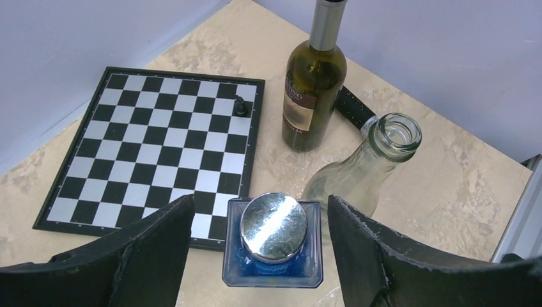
| breadth of the blue bottle @ [273, 239] (inches) | 2.2 |
| far object the racked wine bottle @ [317, 61] vs the blue bottle @ [273, 239] | racked wine bottle |
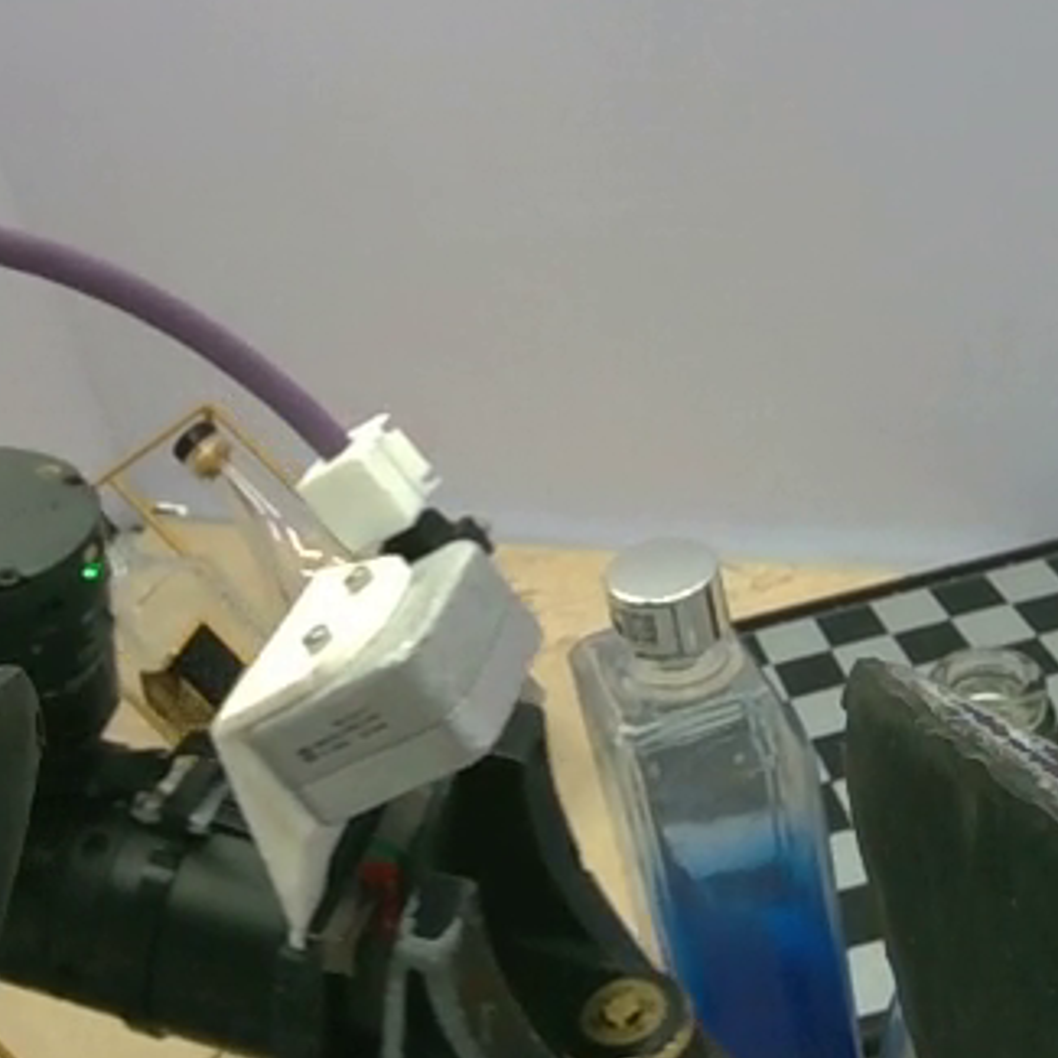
| breadth of the silver cap (inches) | 1.3 |
